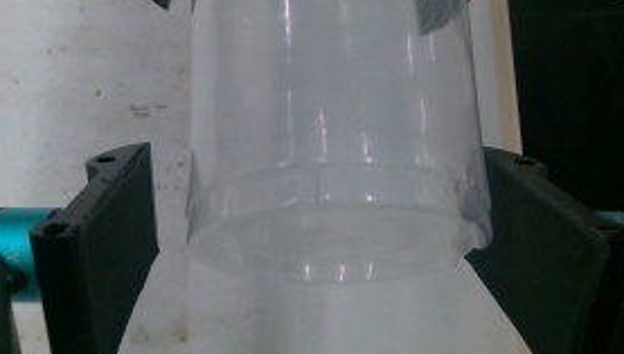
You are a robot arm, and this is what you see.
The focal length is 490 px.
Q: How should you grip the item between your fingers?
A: Close your fingers gently, so the thin plastic doesn't get crushed.
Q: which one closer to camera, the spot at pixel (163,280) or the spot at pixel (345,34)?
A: The spot at pixel (345,34)
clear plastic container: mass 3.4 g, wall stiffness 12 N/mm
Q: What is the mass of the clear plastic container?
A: 3.4 g
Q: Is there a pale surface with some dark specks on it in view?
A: Yes, there is.
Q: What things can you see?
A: A clear plastic container, black gripper fingers, a pale surface
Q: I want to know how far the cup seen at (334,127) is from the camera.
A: 8.9 cm
